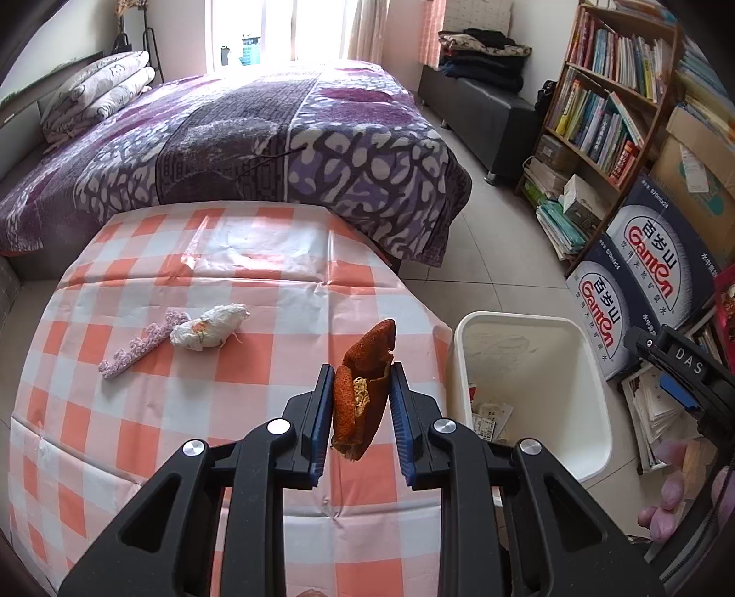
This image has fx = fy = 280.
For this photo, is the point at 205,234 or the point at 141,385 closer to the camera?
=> the point at 141,385
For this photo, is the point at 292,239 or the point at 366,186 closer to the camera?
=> the point at 292,239
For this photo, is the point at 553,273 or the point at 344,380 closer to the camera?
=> the point at 344,380
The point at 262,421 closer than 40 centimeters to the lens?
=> yes
